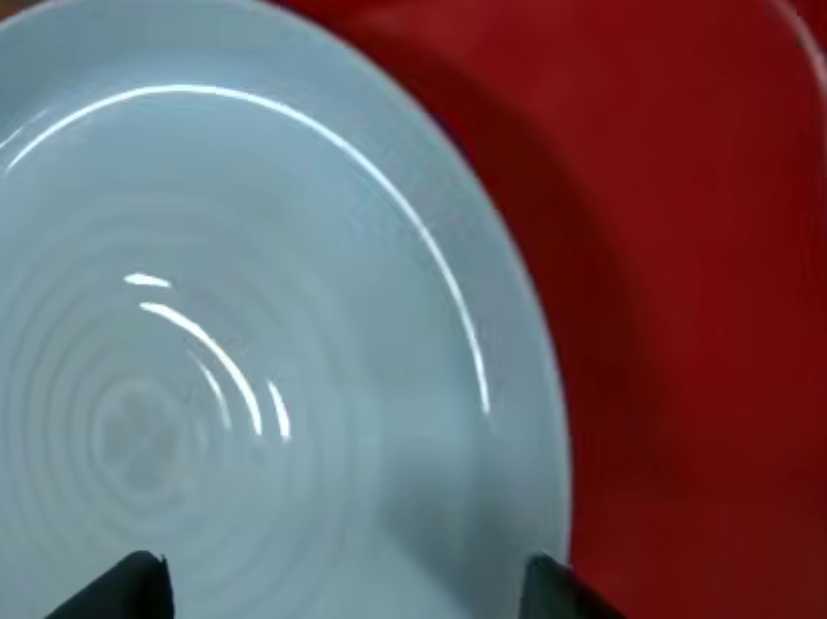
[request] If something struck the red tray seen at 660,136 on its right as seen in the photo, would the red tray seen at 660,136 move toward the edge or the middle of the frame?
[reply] the middle
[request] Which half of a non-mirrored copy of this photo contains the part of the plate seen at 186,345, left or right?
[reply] left
